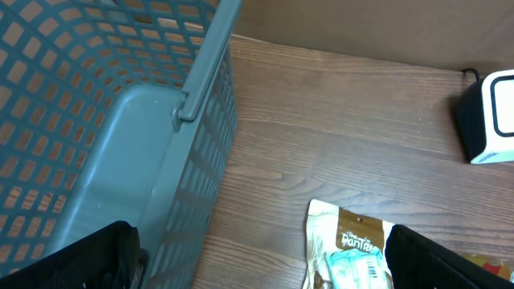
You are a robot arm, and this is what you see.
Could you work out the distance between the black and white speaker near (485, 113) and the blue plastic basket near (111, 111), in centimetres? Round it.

Approx. 59 cm

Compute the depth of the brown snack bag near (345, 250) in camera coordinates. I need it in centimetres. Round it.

Approx. 36 cm

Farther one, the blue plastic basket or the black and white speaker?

The blue plastic basket

